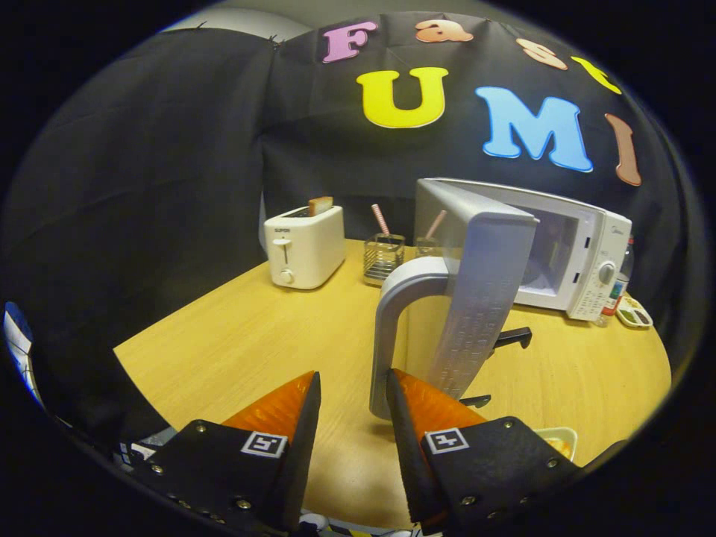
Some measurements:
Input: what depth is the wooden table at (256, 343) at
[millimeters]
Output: 345mm
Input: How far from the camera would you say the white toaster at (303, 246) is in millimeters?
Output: 457mm
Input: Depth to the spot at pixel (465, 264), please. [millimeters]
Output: 97mm
